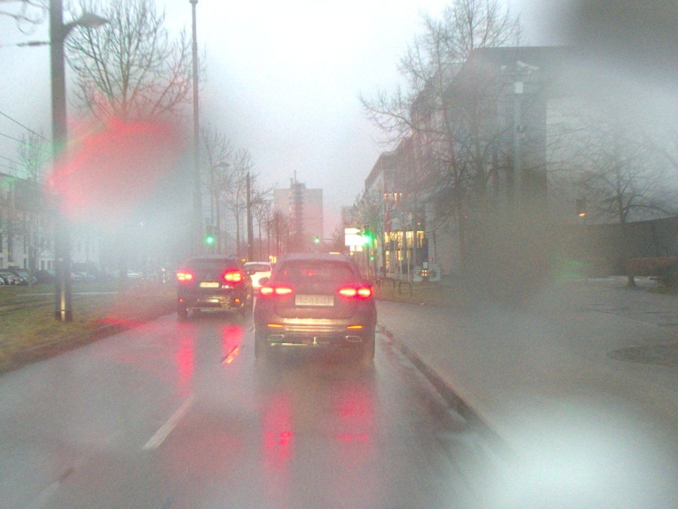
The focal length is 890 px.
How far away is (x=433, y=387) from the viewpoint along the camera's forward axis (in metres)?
12.6

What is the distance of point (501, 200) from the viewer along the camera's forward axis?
30937mm

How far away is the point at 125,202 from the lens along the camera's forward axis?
2612cm

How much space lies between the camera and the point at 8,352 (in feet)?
42.5

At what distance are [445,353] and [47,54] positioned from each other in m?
10.3

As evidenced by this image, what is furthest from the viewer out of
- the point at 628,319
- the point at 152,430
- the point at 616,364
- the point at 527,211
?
the point at 527,211

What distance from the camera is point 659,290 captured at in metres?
31.9

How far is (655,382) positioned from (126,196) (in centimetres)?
1882

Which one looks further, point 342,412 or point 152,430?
point 342,412

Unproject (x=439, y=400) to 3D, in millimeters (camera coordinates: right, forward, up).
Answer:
(1428, 12584, -1979)

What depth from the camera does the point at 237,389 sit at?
1260 cm

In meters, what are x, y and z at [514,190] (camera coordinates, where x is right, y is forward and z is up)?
(5.66, 28.55, 1.95)

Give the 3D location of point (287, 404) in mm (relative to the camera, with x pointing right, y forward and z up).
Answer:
(-737, 12572, -2027)

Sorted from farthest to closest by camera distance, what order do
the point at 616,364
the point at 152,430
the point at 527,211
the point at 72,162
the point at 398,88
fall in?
the point at 398,88 > the point at 527,211 > the point at 72,162 > the point at 616,364 > the point at 152,430

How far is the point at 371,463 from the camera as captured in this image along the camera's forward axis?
12.5m

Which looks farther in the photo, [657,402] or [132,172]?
[132,172]

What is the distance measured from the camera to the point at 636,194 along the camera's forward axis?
35.9 m

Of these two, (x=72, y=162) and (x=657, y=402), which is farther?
(x=72, y=162)

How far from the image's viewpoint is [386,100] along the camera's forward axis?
31.3m

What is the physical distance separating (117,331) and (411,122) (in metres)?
15.4

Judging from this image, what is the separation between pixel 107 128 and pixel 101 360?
517 inches

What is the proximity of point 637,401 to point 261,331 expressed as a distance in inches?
214

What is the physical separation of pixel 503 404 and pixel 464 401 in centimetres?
47
